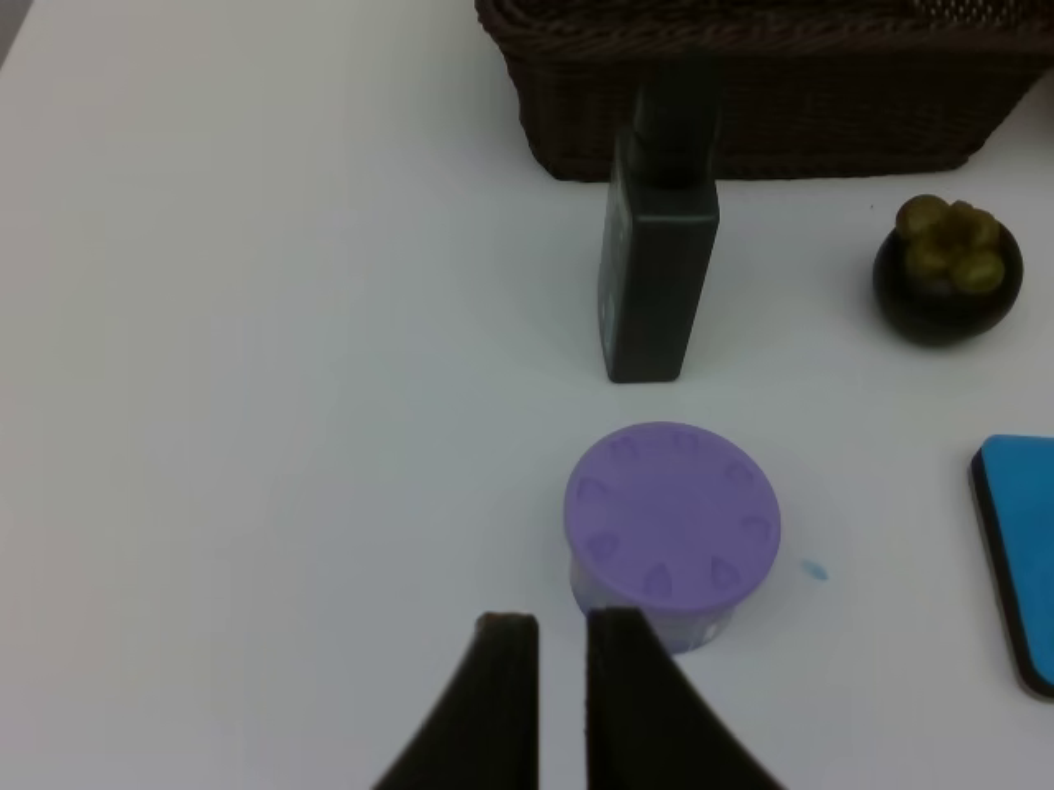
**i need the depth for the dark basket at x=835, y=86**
It's about 18.2 in away.

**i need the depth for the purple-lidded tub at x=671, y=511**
It's about 13.8 in away.

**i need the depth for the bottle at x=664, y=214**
It's about 14.5 in away.

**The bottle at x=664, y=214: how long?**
5.4 in or so.

